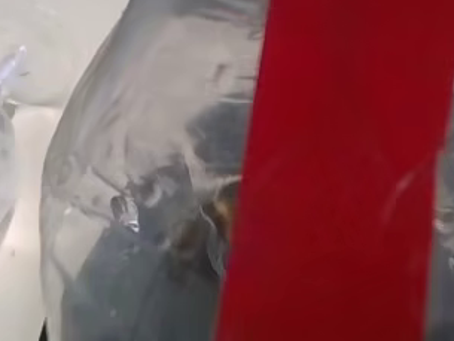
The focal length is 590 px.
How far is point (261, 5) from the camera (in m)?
0.088
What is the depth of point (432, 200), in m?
0.058
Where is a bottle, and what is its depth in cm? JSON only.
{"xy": [319, 249], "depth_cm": 5.9}
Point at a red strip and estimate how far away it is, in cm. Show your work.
Pixel: (319, 338)
Edge pixels: (244, 172), (432, 204)
Span in pixels = √((432 − 244)² + (204 − 172)²) = 191 px
Actual span ≈ 1.9 cm
Depth = focal length × actual span / span in pixels = 590 × 1.9 / 191 = 5.9 cm
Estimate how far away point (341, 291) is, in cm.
5.9
